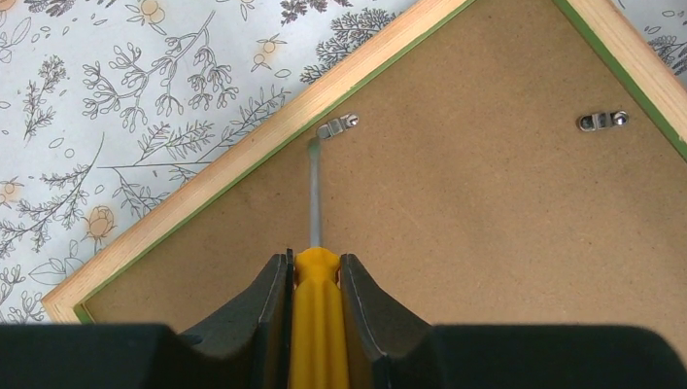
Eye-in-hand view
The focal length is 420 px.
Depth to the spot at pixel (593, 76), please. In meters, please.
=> It's 0.212 m away.
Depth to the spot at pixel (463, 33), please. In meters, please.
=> It's 0.219 m away.
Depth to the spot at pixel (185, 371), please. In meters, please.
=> It's 0.040 m away.
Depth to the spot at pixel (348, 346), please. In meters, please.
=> It's 0.099 m away.
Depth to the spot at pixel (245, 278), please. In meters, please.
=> It's 0.227 m away.
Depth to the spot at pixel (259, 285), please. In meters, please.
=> It's 0.106 m away.
